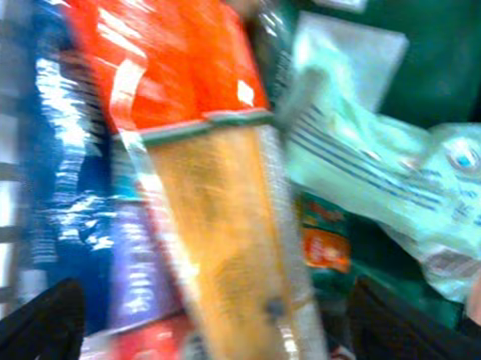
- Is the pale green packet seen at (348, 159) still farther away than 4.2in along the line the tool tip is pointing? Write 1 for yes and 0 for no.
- 0
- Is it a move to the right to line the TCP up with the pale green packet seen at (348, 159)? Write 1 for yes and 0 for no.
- 1
